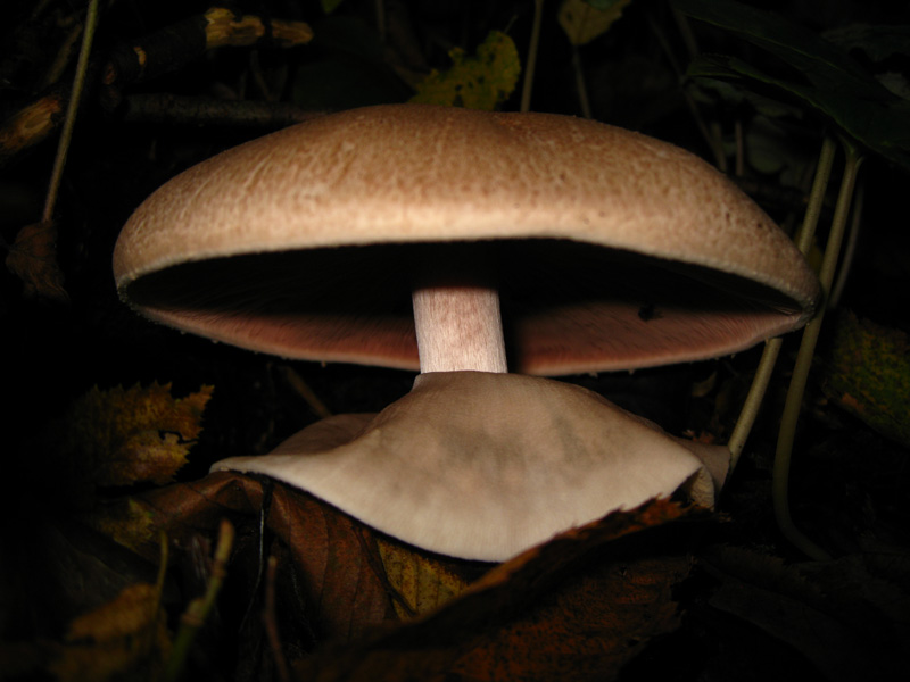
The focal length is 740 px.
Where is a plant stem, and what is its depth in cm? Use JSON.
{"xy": [807, 363], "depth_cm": 12.9}
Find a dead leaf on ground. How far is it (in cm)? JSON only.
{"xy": [131, 434], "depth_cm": 11.2}
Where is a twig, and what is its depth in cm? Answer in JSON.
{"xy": [776, 343], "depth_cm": 12.9}
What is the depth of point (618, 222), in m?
0.083
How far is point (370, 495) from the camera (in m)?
0.092
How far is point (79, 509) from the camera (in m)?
0.106
